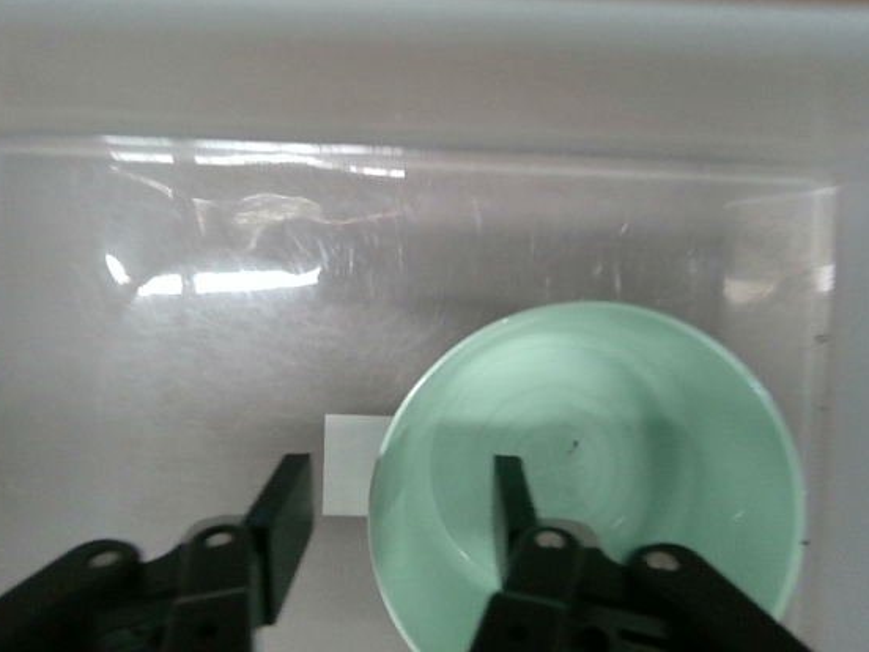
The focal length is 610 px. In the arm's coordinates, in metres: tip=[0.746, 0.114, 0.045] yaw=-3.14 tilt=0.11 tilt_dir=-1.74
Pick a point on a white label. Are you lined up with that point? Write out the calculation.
White label: at (342, 451)
Where the gripper would land: (404, 476)
Offset right in the picture ≈ -0.022 m
Offset up in the picture ≈ 0.005 m
Picture right, in the arm's axes = (cos(yaw), sin(yaw)) = (cos(-3.14), sin(-3.14)) = (-1.000, -0.002)
Picture up, in the arm's axes = (-sin(yaw), cos(yaw)) = (0.002, -1.000)
Move = offset right * picture right + offset up * picture up = -0.022 * (-1.000, -0.002) + 0.005 * (0.002, -1.000) = (0.022, -0.005) m
Target = tip + move = (0.746, 0.114) + (0.022, -0.005) = (0.768, 0.109) m
Length of the move = sqrt(0.022^2 + (-0.005)^2) = 0.023 m
Lined up (within 0.02 m)? 0.023 >= 0.02, so no
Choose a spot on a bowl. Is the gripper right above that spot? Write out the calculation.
Bowl: at (622, 463)
Where the gripper would land: (404, 476)
Offset right in the picture ≈ 0.075 m
Offset up in the picture ≈ -0.002 m
Picture right, in the arm's axes = (cos(yaw), sin(yaw)) = (cos(-3.14), sin(-3.14)) = (-1.000, -0.002)
Picture up, in the arm's axes = (-sin(yaw), cos(yaw)) = (0.002, -1.000)
Move = offset right * picture right + offset up * picture up = 0.075 * (-1.000, -0.002) + (-0.002) * (0.002, -1.000) = (-0.075, 0.002) m
Target = tip + move = (0.746, 0.114) + (-0.075, 0.002) = (0.671, 0.116) m
Length of the move = sqrt((-0.075)^2 + 0.002^2) = 0.075 m
Lined up (within 0.02 m)? 0.075 >= 0.02, so no
